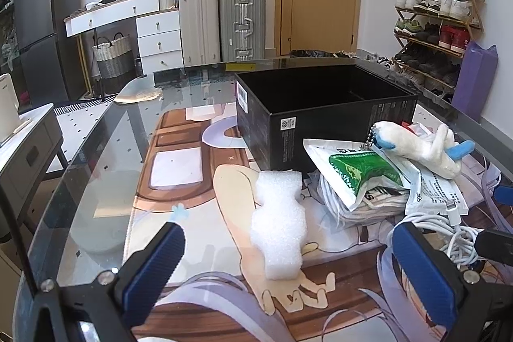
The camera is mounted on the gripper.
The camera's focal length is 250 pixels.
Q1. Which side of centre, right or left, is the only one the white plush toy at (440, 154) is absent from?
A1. left

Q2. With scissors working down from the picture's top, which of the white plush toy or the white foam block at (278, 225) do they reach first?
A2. the white plush toy

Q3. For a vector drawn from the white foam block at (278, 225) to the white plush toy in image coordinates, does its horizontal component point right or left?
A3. right

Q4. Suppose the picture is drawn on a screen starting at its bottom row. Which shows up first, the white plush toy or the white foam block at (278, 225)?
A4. the white foam block

